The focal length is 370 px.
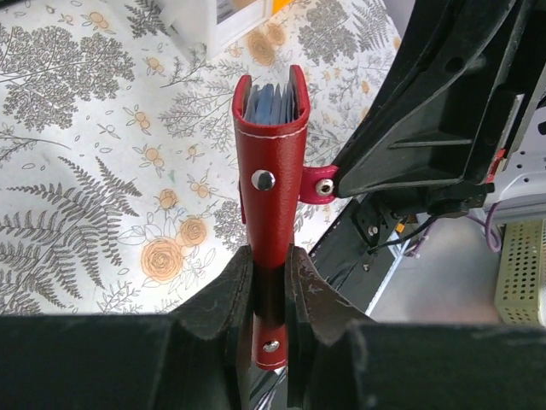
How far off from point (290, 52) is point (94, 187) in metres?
0.320

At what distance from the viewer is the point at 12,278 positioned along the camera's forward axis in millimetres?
261

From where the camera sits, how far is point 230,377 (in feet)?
0.214

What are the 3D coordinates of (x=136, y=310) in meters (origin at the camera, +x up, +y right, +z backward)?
(-0.090, -0.116, -0.311)

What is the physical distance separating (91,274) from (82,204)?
0.188 feet

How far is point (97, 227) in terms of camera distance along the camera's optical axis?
0.304 meters

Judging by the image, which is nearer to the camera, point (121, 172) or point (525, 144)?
point (121, 172)

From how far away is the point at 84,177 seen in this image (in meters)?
0.305

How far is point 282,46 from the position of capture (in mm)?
489

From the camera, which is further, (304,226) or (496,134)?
(304,226)

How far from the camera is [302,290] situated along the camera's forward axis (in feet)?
0.308

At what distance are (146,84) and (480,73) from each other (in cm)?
29.0

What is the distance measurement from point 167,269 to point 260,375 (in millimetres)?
148

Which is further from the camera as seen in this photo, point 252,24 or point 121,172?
point 252,24

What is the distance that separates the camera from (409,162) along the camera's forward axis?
19.5 cm

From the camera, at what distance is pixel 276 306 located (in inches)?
5.27

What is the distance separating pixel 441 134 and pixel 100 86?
0.932 feet

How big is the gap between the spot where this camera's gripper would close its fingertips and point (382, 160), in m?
0.078

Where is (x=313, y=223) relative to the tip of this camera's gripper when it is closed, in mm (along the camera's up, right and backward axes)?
(-3, 52, -317)

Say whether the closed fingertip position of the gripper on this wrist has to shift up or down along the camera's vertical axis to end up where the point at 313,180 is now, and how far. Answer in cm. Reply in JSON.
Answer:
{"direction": "up", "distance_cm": 3.2}

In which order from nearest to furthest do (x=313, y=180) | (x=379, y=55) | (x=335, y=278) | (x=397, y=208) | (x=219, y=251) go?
(x=313, y=180) < (x=219, y=251) < (x=335, y=278) < (x=397, y=208) < (x=379, y=55)

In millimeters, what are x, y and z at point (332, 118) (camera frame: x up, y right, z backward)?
(124, 86, -528)

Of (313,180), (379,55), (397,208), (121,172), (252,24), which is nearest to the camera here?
(313,180)

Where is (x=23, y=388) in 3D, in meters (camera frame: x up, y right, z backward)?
(-0.015, -0.020, -0.029)

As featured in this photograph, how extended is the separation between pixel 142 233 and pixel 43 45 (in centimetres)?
17.4

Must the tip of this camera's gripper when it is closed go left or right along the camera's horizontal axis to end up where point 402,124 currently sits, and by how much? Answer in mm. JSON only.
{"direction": "right", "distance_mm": 64}

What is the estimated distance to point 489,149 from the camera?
7.44 inches
